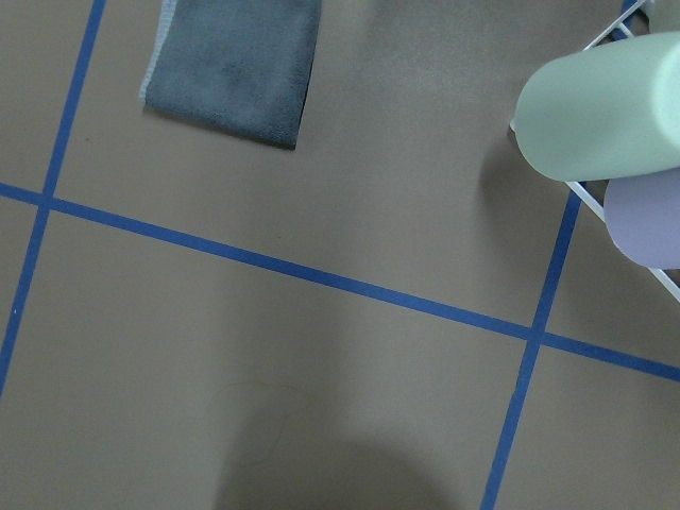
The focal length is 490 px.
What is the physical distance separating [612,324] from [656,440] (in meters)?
0.093

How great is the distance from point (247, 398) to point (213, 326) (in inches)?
2.48

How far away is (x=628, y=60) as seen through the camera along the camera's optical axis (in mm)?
238

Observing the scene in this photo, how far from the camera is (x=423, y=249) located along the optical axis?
1.240 feet

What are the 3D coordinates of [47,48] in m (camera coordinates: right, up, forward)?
(-0.238, 0.166, 0.396)

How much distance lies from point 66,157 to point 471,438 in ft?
1.276

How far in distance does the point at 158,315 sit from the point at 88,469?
5.46 inches

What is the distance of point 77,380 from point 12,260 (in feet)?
0.365

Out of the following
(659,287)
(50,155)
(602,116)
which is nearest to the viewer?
(602,116)

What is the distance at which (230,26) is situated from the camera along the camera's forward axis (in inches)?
14.83

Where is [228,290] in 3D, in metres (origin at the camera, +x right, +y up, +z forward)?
(-0.089, -0.029, 0.388)

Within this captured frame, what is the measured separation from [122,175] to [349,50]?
0.671 feet

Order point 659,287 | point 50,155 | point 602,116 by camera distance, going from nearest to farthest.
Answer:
point 602,116 < point 659,287 < point 50,155

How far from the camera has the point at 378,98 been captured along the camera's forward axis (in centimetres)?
38.0

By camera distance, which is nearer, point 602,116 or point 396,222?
point 602,116

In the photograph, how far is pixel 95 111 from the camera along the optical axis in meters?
0.394

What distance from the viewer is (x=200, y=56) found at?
0.377 m

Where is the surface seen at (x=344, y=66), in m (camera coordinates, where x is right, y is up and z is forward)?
(0.003, 0.145, 0.381)

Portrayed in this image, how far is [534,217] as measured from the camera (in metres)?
0.373

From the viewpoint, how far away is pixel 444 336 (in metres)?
0.377

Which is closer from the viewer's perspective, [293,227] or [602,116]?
[602,116]

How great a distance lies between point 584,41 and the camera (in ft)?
1.212
